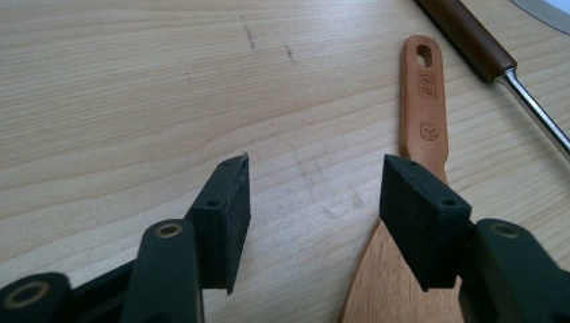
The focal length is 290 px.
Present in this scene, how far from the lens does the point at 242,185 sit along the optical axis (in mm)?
95

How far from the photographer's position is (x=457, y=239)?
7.0 centimetres

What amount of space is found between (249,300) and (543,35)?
0.278 metres

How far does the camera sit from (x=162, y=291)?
0.168 ft

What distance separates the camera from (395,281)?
126mm

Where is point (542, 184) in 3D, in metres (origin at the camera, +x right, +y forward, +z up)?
(0.144, 0.163, -0.013)

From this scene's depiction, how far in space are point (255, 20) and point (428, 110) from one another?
4.83 inches

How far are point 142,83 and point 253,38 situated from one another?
7.3 cm

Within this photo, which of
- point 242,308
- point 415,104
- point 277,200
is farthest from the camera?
point 415,104

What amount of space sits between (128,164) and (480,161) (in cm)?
18.8

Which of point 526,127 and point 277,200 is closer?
point 277,200

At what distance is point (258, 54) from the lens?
18.1cm

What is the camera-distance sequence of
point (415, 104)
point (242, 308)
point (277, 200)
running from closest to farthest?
point (242, 308), point (277, 200), point (415, 104)

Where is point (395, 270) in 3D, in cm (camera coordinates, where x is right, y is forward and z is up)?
(4.8, 12.8, -4.8)

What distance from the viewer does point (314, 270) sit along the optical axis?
0.428 feet

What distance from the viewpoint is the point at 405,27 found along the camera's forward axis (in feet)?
0.679

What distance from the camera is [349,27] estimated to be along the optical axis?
200 mm

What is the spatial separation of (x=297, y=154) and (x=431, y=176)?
0.080 m

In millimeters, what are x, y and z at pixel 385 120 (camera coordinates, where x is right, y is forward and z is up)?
(58, 170, 24)

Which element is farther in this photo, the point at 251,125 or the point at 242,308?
the point at 251,125

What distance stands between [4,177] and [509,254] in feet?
0.625

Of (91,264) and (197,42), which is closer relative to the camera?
(91,264)

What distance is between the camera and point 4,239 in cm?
12.4
